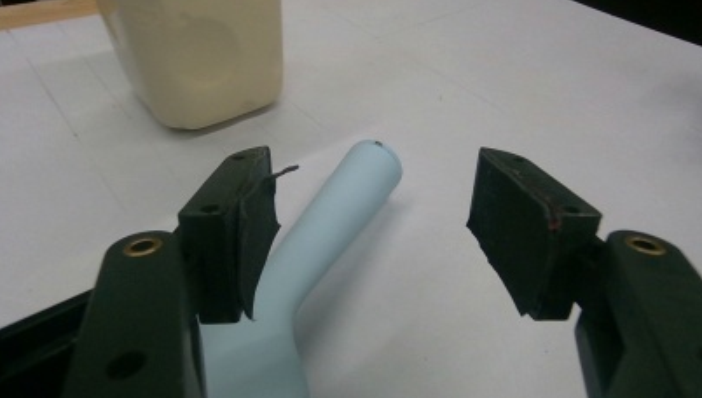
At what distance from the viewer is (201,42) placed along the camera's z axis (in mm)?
184

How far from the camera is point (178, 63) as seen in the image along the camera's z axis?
0.183m

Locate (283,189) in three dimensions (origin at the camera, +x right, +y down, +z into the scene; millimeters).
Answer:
(-35, -5, 198)

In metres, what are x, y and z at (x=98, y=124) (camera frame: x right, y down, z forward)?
(-0.147, -0.043, 0.219)

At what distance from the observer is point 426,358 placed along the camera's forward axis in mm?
145

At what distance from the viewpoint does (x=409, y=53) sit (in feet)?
1.031

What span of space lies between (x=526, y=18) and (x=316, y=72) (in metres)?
0.259

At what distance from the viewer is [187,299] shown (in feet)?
0.210

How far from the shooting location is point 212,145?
215 mm

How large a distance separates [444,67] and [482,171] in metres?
0.228

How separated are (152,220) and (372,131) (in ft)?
0.438

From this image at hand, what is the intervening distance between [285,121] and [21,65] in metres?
0.184

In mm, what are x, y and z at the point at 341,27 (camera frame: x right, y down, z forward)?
(-8, -153, 337)

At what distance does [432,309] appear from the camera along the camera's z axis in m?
0.159

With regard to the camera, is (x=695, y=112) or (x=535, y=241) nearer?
(x=535, y=241)

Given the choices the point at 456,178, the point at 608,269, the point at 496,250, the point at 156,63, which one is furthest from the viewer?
the point at 456,178

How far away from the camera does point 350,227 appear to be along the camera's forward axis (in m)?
0.157

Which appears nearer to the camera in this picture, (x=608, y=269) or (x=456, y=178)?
(x=608, y=269)

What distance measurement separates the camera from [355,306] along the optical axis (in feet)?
0.515

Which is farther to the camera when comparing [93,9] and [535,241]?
[93,9]

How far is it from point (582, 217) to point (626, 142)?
0.235 meters

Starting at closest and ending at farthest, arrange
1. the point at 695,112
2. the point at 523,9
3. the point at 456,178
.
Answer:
1. the point at 456,178
2. the point at 695,112
3. the point at 523,9

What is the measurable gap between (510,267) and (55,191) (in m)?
0.205
